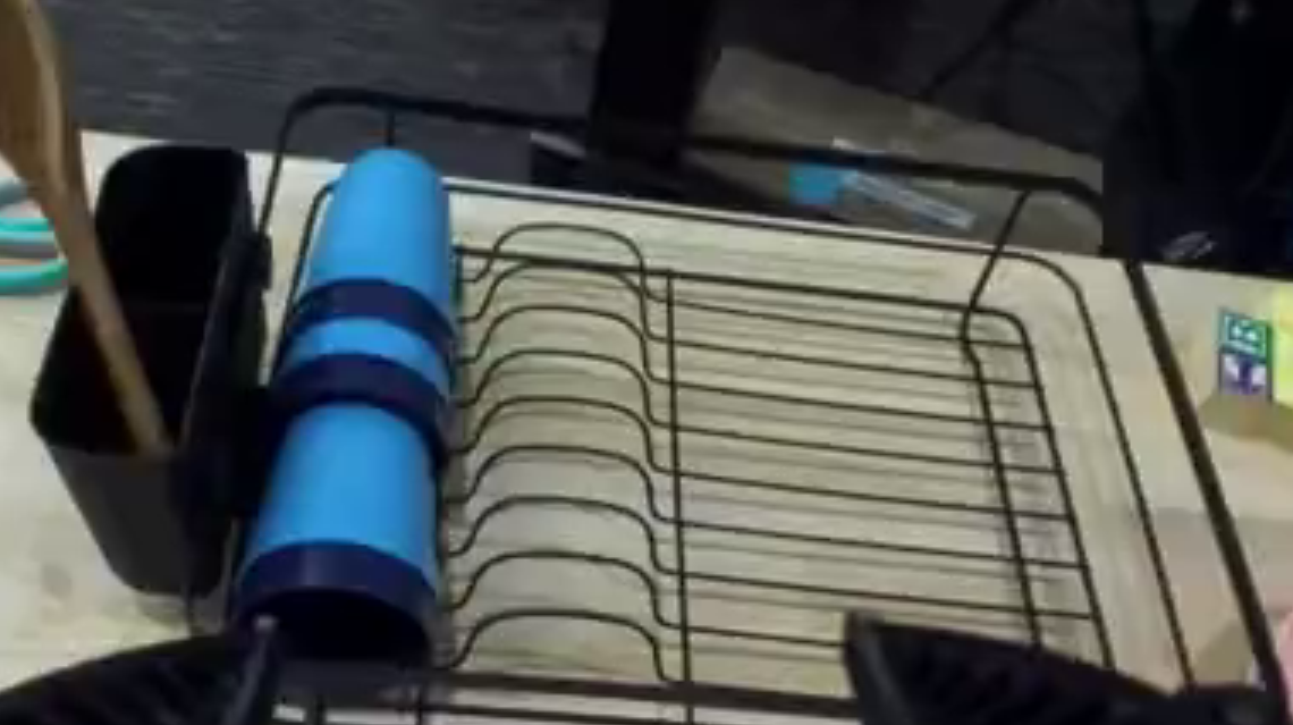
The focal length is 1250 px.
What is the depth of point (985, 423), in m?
0.643
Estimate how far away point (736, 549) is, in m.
0.580
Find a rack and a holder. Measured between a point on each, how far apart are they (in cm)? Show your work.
Rack: pixel (777, 447), depth ≈ 61.7 cm
Holder: pixel (185, 253), depth ≈ 53.4 cm
Gap in the image plane ≈ 28.0 cm
Depth gap = 61.7 − 53.4 = 8.3 cm
Straight-line distance = √(gap in the image plane² + depth gap²) = √(28.0² + 8.3²) = 29.2 cm
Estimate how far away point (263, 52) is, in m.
2.188
